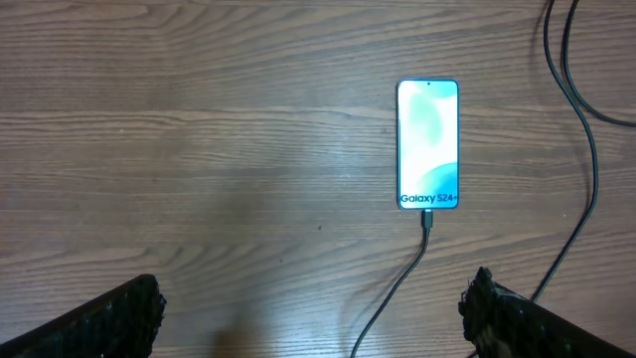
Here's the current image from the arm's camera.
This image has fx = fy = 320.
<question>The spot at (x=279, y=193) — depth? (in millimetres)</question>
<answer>Roughly 391 mm from the viewpoint.</answer>
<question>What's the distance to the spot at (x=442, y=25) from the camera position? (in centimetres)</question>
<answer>It's about 39.8 cm away.</answer>
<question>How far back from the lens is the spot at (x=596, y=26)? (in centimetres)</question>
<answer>Estimated at 41.2 cm.</answer>
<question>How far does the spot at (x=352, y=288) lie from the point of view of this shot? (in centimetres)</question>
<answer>That's 40.1 cm.</answer>
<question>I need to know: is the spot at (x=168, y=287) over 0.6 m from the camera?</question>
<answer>nope</answer>
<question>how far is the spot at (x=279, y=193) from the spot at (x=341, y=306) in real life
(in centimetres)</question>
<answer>Looks like 16.0 cm.</answer>
